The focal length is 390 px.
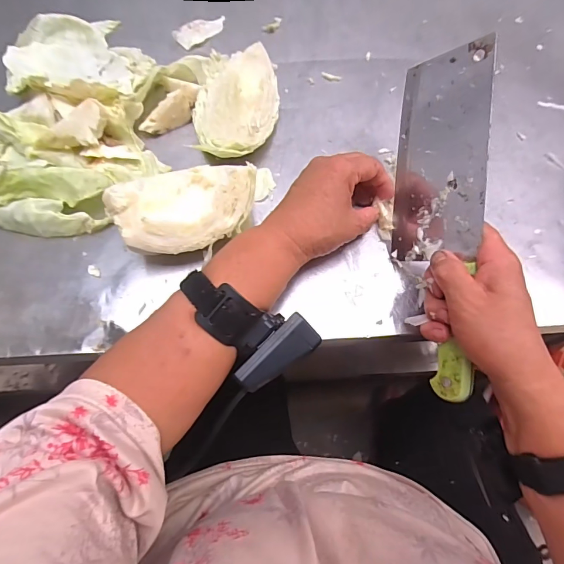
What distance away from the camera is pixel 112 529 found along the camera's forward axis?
22.2cm

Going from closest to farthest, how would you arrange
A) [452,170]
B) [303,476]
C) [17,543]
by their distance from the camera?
[17,543] → [452,170] → [303,476]

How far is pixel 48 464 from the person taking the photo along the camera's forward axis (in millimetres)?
222

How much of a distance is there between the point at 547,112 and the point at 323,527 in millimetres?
513

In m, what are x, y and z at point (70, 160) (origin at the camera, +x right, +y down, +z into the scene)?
(-0.212, -0.122, 0.397)

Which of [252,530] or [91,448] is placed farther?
[252,530]

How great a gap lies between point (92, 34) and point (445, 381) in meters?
0.563

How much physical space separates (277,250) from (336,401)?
0.828m

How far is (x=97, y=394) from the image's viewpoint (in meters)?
0.253

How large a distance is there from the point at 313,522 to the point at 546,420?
0.191m

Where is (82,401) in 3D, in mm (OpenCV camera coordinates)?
(-126, 76, 248)

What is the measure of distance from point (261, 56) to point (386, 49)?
197 mm

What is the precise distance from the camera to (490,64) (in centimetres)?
30.5

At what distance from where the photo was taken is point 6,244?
1.209 feet

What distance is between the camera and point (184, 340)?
10.74 inches

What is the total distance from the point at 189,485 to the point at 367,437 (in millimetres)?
697

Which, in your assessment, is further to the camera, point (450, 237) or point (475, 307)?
point (450, 237)

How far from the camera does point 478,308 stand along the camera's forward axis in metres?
0.272

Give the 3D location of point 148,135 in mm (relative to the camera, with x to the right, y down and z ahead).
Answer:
(-147, -161, 434)

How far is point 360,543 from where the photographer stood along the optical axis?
293mm

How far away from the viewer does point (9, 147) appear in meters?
0.414

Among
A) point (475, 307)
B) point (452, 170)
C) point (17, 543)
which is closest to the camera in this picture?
point (17, 543)

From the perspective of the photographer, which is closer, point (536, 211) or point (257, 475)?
point (536, 211)
